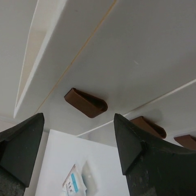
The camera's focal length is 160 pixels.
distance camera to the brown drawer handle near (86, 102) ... 0.140 m
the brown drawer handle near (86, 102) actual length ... 0.035 m
